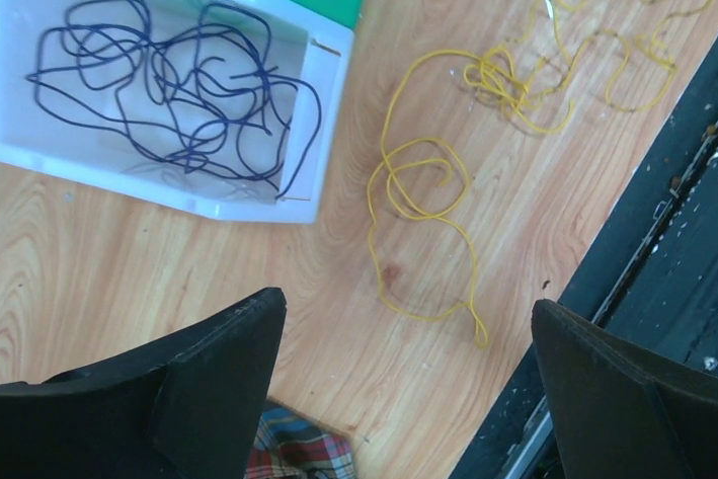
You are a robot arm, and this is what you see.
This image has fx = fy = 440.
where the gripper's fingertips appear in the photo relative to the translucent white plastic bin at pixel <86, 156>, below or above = Below.
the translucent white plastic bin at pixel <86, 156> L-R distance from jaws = Left: 190 mm.
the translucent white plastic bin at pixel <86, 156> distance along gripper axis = 117 mm.
